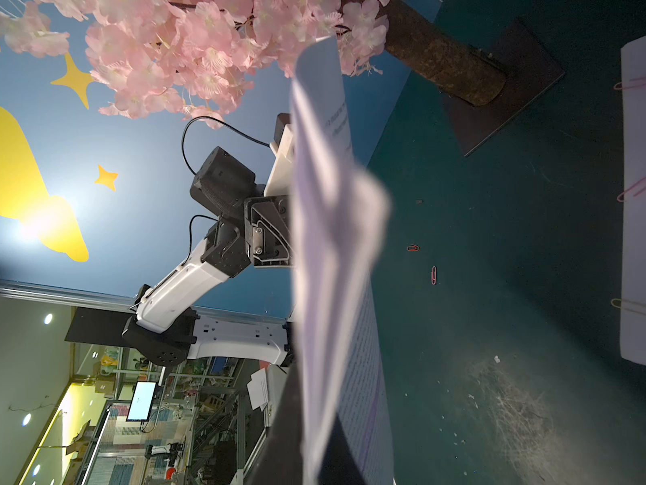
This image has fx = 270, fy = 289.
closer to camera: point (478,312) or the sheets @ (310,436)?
The sheets @ (310,436).
